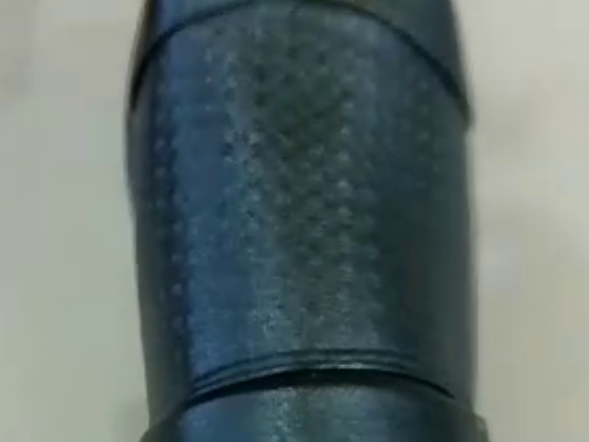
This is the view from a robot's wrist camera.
Measure how far pixel (376, 361) and the shoe at (311, 227) are from each other. Report lengths in cm. Roughly is fine. Return JSON.
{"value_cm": 3}
Using depth, how far is pixel (365, 218) from pixel (359, 438) in cm? Roughly is fine. Return JSON.
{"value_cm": 4}
What's the camera depth reading for pixel (522, 135) in cm? Roughly is fine. Return JSON.
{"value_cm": 24}
If you measured straight from pixel (522, 135) to pixel (365, 357) with a ruler, what would you get in cm? Roughly is fine. Return JSON.
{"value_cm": 14}
What's the as-the-crow-flies distance from pixel (208, 244) to pixel (118, 239) in cm? Roughly is fine. Return JSON.
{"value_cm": 11}
